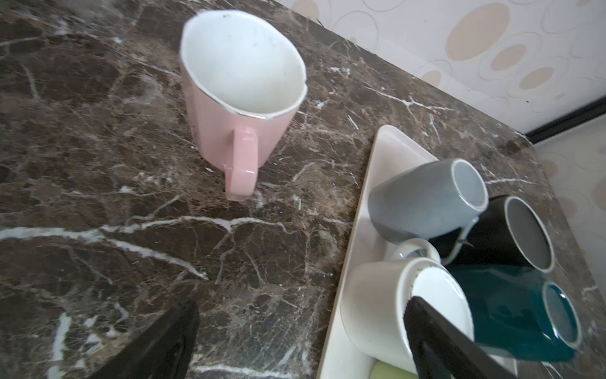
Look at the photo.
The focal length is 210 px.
Looking at the pink mug located at (243, 66) and the grey mug located at (432, 200), what sits nearer the lens is the pink mug.
Measured across, the grey mug located at (432, 200) comes to 0.075 m.
The white mug located at (382, 285) lies at roughly 0.179 m from the camera.
